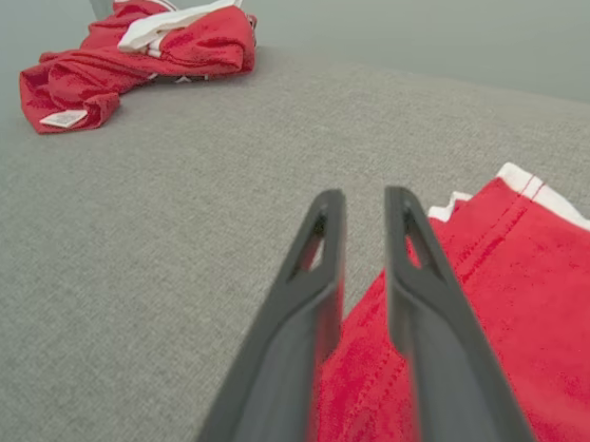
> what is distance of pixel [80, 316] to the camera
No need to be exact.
263mm
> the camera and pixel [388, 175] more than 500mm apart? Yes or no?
no
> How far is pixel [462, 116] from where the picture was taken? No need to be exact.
338mm
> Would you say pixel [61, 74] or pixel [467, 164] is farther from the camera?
pixel [61, 74]
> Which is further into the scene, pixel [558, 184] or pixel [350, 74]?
pixel [350, 74]
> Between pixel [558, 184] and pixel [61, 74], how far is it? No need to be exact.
385mm
